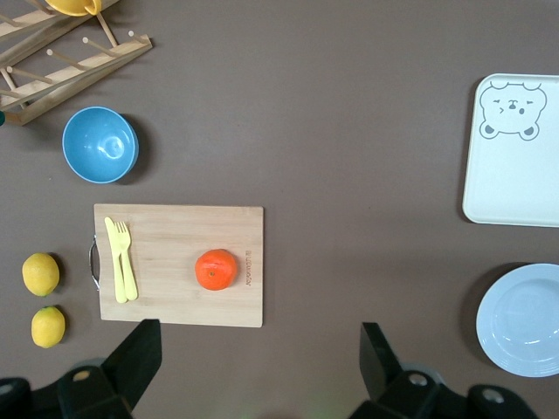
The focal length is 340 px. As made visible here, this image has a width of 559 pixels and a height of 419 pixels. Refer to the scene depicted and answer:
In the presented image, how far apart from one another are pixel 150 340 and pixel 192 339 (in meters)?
0.604

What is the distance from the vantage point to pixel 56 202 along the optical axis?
0.671 metres

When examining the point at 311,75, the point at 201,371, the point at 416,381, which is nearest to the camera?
the point at 416,381

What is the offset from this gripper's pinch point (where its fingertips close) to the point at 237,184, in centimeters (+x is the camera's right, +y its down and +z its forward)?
(-7.6, -11.7, 48.2)

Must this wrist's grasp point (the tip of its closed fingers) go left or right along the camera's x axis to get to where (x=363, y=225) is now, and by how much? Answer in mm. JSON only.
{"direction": "right", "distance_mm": 165}

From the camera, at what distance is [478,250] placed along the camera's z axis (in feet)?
2.097

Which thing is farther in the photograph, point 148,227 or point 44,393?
point 148,227

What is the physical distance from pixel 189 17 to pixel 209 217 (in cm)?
36.8

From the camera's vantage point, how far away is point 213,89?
0.626 meters

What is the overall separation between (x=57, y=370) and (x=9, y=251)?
0.271 meters

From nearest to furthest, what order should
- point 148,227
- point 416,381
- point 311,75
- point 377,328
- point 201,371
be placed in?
point 416,381 → point 377,328 → point 311,75 → point 148,227 → point 201,371

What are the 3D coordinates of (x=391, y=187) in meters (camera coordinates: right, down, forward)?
(0.204, -0.049, 0.632)

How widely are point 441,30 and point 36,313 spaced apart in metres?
0.939

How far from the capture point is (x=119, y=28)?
0.622 m

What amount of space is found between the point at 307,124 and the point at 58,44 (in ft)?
1.614

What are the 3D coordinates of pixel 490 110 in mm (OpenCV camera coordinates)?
(373, -184, 601)

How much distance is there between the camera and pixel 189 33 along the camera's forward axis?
24.24 inches

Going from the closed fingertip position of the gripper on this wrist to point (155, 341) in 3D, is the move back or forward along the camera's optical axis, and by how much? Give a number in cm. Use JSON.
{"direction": "back", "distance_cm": 1.9}

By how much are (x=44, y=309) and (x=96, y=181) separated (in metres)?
0.301

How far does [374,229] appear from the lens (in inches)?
25.33

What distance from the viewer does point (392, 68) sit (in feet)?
1.984

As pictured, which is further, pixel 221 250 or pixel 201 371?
pixel 201 371

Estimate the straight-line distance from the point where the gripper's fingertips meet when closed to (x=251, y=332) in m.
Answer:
0.550

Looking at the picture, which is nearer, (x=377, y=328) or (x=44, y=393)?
(x=44, y=393)

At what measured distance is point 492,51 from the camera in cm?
59.2

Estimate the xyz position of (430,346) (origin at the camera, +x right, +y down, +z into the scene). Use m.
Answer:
(0.294, 0.266, 0.668)

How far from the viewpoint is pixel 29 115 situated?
2.083 feet
